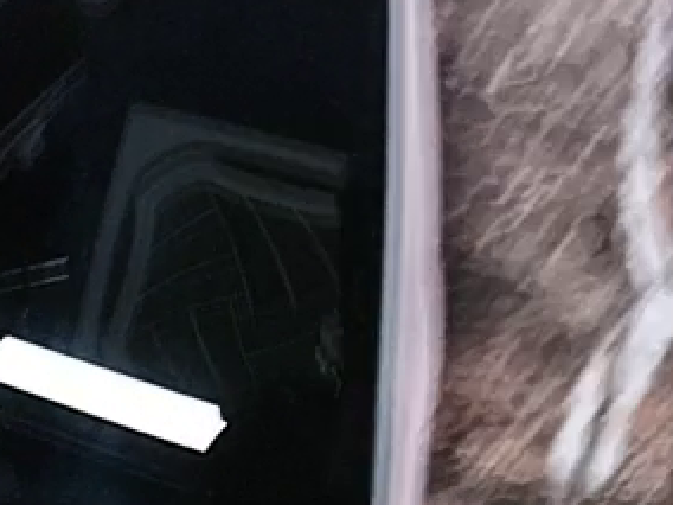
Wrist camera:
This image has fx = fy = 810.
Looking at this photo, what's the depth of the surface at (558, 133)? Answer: Maybe 10.2 cm.
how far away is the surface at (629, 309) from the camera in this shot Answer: I'd say 10.0 cm.
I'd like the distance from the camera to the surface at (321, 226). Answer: The camera is 9.1 cm from the surface at (321, 226).
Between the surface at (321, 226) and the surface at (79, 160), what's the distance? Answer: I'd say 3.0 cm.
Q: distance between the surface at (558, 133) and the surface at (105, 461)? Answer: 6.9 cm or so.
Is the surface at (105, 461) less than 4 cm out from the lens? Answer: no
